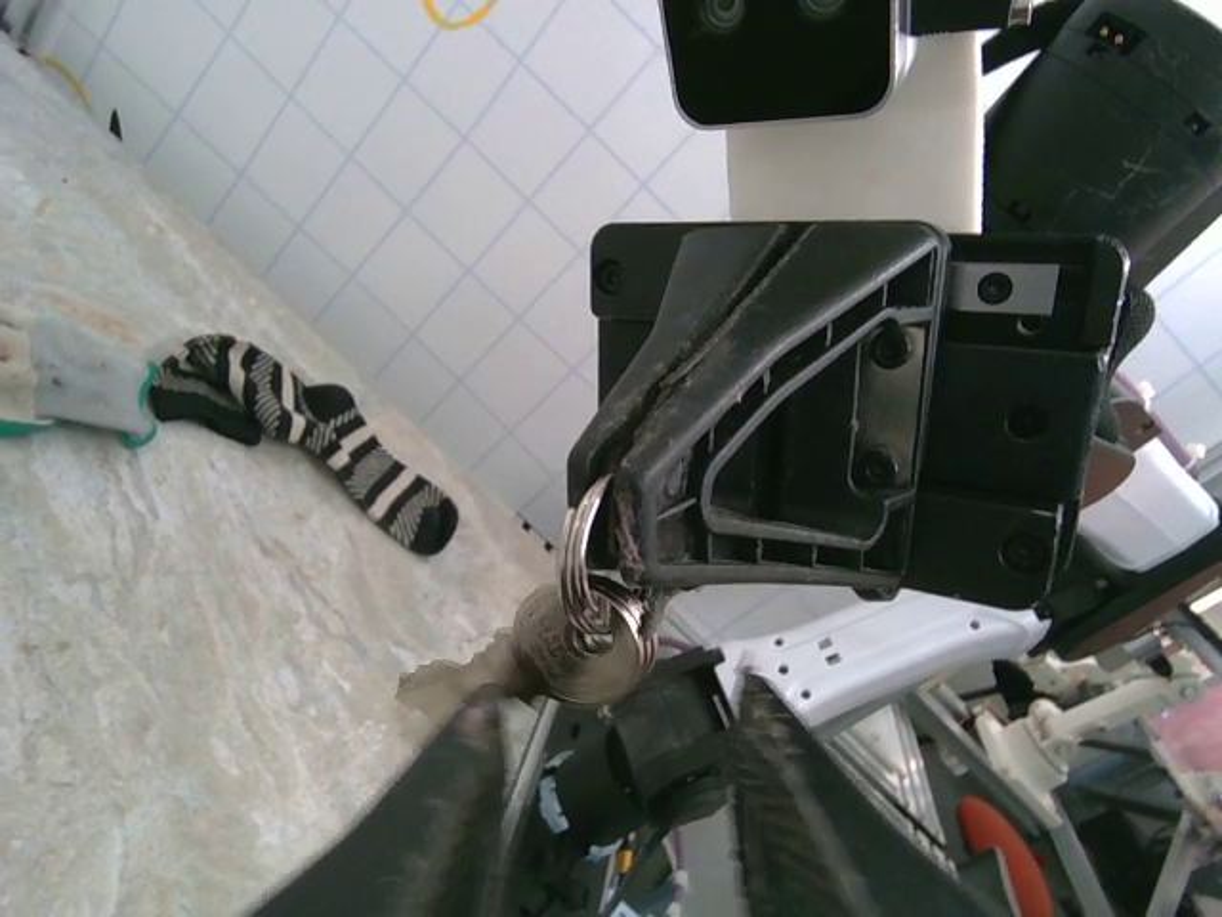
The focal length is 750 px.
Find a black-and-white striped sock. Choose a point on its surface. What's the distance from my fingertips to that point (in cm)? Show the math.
Where the fingertips would meet: at (619, 720), depth ≈ 9.6 cm
Black-and-white striped sock: at (316, 419), depth ≈ 55.8 cm
Forward = object depth - fingertip depth = 55.8 - 9.6 = 46.2 cm
Right of the fingertips ≈ -22.0 cm
Down from the fingertips ≈ -6.5 cm
Distance = √(forward² + right² + down²) = √(46.2² + (-22.0)² + (-6.5)²) = 51.6 cm
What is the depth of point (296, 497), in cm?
51.3
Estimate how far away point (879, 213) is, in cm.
15.3
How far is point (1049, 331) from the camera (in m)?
0.14
